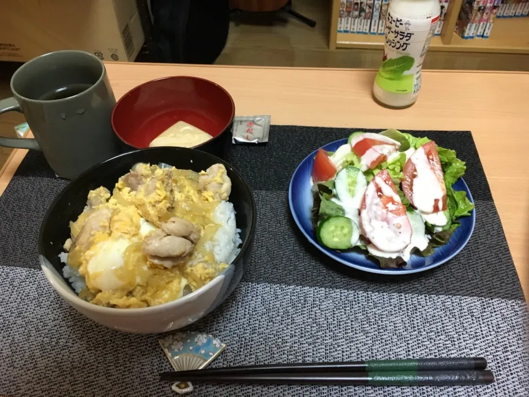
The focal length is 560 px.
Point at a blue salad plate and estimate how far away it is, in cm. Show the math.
Position in the image: (356, 254)
Endpoints: (288, 199), (457, 252)
Size in the image = √((457 − 288)² + (252 − 199)²) = 177 px
Actual size ≈ 14.5 cm
Distance from the camera = focal length × actual size / size in the image = 560 × 14.5 / 177 = 45.9 cm
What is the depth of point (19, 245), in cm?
49.0
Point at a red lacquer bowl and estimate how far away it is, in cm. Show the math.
Position in the image: (173, 109)
Endpoints: (112, 112), (233, 111)
Size in the image = √((233 − 112)² + (112 − 111)²) = 121 px
Actual size ≈ 12.2 cm
Distance from the camera = focal length × actual size / size in the image = 560 × 12.2 / 121 = 56.5 cm
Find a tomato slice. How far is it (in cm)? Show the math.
Position in the image: (385, 215)
Endpoints: (376, 175), (393, 252)
Size in the image = √((393 − 376)² + (252 − 175)²) = 79 px
Actual size ≈ 6.3 cm
Distance from the camera = focal length × actual size / size in the image = 560 × 6.3 / 79 = 44.7 cm
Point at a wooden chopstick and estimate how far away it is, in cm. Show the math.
Position in the image: (350, 378)
Endpoints: (163, 378), (494, 378)
Size in the image = 494 − 163 = 331 px
Actual size ≈ 23.3 cm
Distance from the camera = focal length × actual size / size in the image = 560 × 23.3 / 331 = 39.4 cm
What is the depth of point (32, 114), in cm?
48.5
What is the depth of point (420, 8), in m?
0.526
